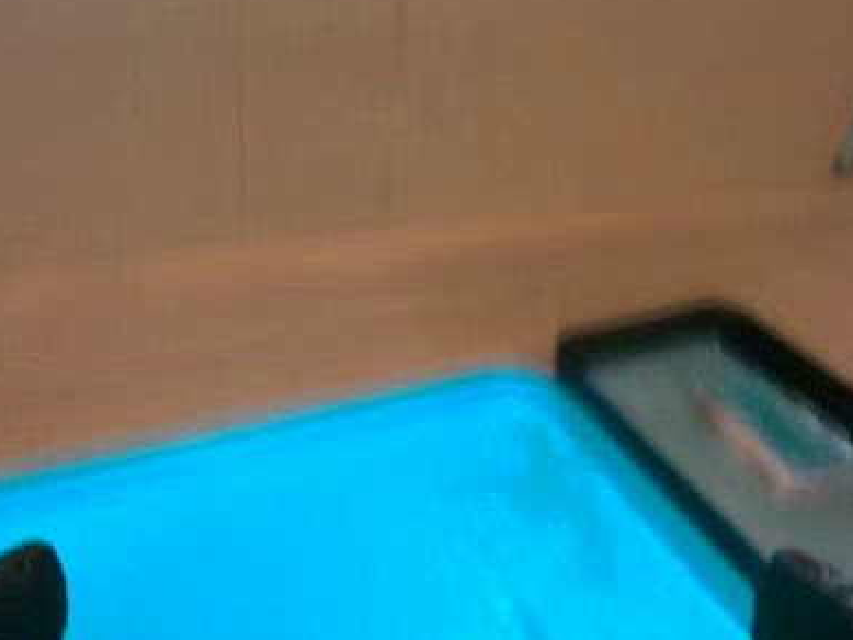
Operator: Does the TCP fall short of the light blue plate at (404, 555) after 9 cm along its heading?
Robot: yes
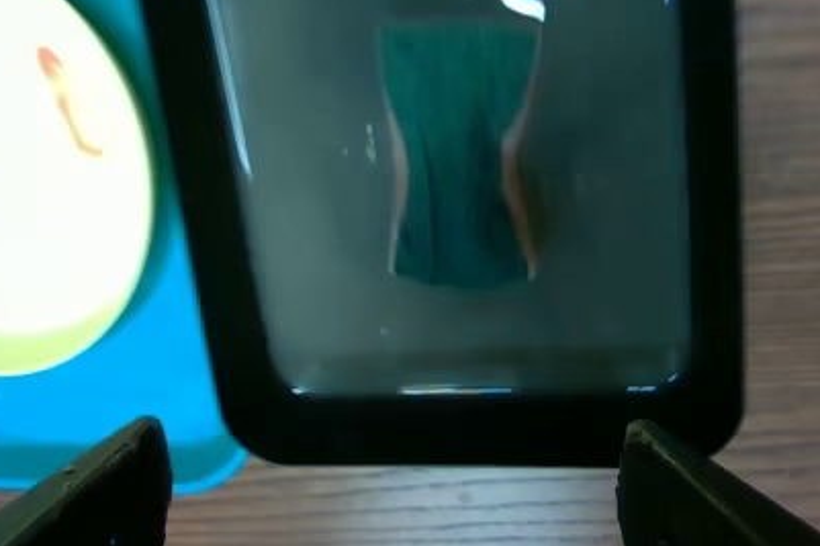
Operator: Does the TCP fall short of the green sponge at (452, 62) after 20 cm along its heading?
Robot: no
